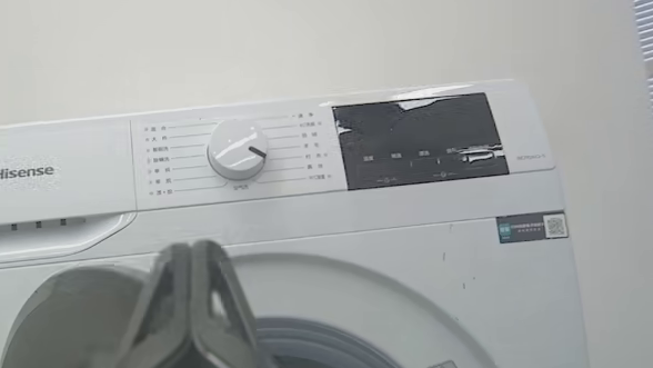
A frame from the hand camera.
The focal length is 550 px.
Estimate, in the real 3D scene, the distance from the spot at pixel (471, 121) to the spot at pixel (421, 216). Measure in meters. Return JSON. Answer: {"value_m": 0.112}
Which of the spot at pixel (254, 63) and the spot at pixel (421, 216) is at the greater distance from the camera? Return JSON. Answer: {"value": "spot at pixel (254, 63)"}
Looking at this photo, what's the depth of the spot at pixel (385, 39) (meters)? Return JSON. Answer: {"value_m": 1.185}
Which one is more distant from the lens: the spot at pixel (267, 282) or the spot at pixel (233, 28)? Return JSON. Answer: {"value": "spot at pixel (233, 28)"}
How much is the distance from the spot at pixel (254, 63) to the spot at pixel (385, 39) (meters)? Return JSON. Answer: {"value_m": 0.278}
